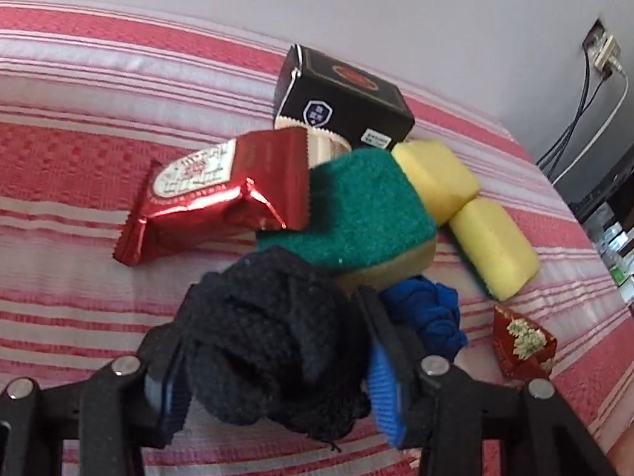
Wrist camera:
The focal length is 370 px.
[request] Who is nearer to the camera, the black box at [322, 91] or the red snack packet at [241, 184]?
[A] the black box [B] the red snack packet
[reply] B
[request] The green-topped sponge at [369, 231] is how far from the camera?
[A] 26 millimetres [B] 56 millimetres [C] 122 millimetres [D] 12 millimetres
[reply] C
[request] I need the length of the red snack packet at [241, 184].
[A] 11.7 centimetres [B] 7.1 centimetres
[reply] B
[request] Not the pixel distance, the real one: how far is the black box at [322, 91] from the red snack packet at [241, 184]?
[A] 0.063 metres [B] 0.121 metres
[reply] B
